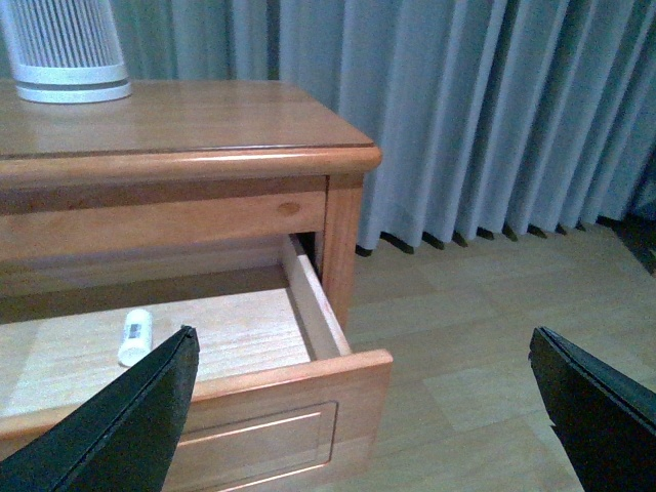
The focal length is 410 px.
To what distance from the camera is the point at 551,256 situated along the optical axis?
122.9cm

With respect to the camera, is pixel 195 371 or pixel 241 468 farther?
pixel 241 468

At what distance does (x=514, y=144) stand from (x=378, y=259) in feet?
1.61

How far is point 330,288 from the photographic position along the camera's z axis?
474 millimetres

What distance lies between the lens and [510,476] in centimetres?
65.4

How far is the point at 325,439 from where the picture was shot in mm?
306

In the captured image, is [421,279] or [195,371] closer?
[195,371]

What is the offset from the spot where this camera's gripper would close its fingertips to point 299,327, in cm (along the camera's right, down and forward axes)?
(-4.0, 6.5, 36.4)

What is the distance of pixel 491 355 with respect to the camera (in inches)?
34.41

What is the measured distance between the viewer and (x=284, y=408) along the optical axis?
273 millimetres

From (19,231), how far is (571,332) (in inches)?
41.50

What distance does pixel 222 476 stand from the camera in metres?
0.29

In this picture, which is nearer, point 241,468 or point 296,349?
point 241,468

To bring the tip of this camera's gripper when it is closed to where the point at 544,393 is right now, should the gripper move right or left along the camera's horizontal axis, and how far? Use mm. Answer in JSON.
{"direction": "right", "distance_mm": 43}

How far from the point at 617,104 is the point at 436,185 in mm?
544

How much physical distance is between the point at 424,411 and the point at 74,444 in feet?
2.49

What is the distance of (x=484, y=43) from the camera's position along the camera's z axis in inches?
37.52

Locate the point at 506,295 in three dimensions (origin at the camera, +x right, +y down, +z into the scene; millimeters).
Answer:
(462, 116, 1052)

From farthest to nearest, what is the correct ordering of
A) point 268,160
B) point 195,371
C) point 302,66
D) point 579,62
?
point 579,62
point 302,66
point 268,160
point 195,371

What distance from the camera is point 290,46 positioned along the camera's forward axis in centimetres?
85.6

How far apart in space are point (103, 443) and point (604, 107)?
141.3cm

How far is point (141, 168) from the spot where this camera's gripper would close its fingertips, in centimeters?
29.4

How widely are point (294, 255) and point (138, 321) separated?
0.18 metres

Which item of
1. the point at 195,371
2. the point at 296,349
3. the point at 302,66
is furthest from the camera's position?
the point at 302,66

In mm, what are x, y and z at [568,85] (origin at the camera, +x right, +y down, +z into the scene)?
(624, -430, 1051)

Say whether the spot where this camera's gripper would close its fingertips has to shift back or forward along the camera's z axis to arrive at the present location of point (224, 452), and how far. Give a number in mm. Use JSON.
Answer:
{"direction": "forward", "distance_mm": 179}

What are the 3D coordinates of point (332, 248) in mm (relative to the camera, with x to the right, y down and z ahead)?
(5, -2, 447)
